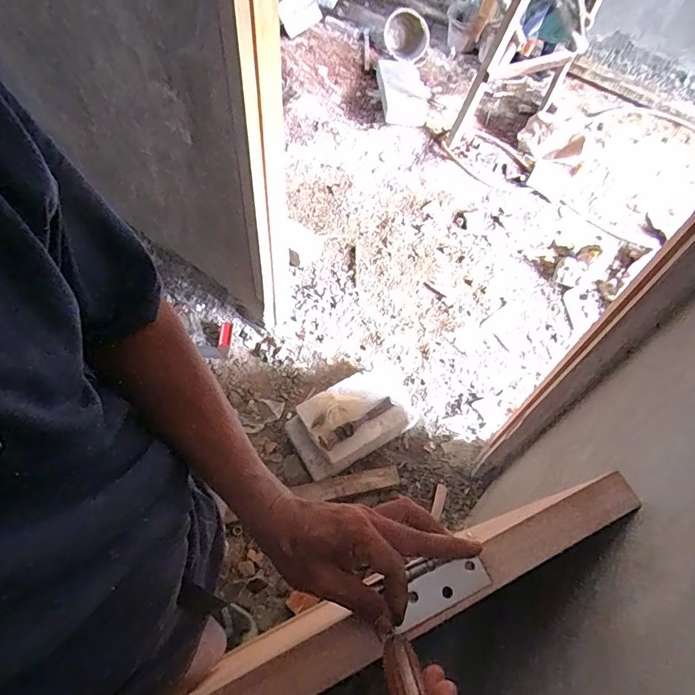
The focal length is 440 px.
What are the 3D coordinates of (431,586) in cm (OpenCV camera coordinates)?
(6.9, 19.5, 36.3)

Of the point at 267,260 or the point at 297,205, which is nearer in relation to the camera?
the point at 267,260

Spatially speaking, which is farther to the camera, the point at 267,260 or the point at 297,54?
the point at 297,54

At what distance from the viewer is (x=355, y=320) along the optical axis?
1.58 metres

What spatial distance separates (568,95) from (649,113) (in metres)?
0.41

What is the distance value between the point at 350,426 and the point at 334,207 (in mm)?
1074

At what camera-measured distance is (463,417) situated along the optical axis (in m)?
1.38

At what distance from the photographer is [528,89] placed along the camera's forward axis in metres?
2.04

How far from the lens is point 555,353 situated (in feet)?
5.05

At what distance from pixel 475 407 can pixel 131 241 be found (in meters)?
1.26

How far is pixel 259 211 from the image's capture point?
111.9cm

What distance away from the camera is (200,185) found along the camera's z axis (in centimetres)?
118.7

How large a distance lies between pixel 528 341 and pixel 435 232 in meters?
0.60

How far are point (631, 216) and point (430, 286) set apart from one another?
3.120 ft

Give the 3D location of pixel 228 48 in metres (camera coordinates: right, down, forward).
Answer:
(-0.215, -0.541, 0.801)

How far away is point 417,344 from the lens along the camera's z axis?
155.1 centimetres

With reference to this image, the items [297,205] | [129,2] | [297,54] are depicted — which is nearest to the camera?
[129,2]

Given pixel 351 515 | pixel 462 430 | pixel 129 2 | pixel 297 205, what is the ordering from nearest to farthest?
1. pixel 351 515
2. pixel 129 2
3. pixel 462 430
4. pixel 297 205

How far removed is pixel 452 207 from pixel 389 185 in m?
0.29

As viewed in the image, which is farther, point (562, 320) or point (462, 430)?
point (562, 320)

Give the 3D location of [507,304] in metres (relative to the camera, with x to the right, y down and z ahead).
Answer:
(0.603, -0.162, 1.671)

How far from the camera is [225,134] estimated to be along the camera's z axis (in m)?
0.98

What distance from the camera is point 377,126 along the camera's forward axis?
79.91 inches
